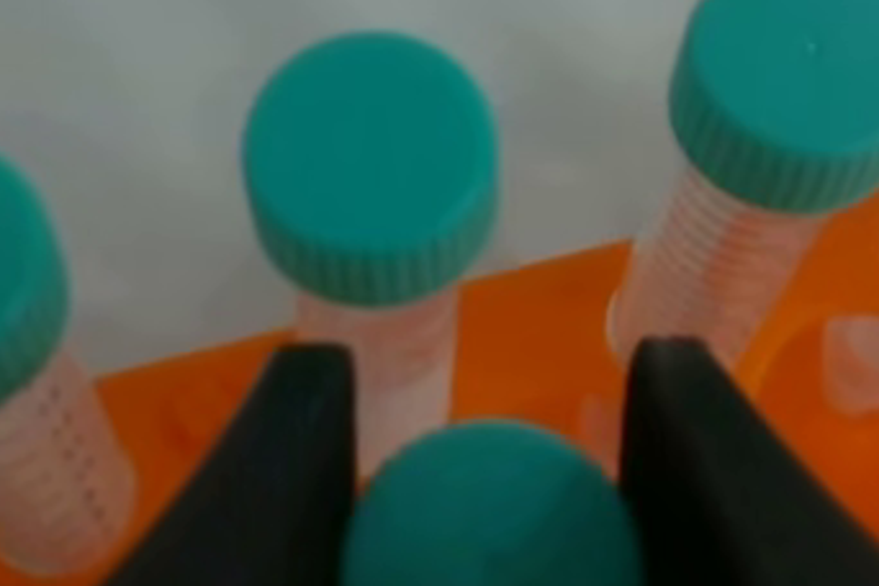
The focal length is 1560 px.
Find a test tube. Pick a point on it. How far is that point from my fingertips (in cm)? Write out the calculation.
Where the fingertips would meet: pixel (490, 453), depth ≈ 12.4 cm
Test tube: pixel (489, 564), depth ≈ 9.9 cm
Forward = object depth - fingertip depth = 9.9 - 12.4 = -2.5 cm
Right of the fingertips ≈ -0.1 cm
Down from the fingertips ≈ 0.1 cm
Total distance = √(forward² + right² + down²) = √((-2.5)² + (-0.1)² + 0.1²) = 2.5 cm
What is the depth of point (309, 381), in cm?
11.2
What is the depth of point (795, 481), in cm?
9.8
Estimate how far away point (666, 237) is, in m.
0.141
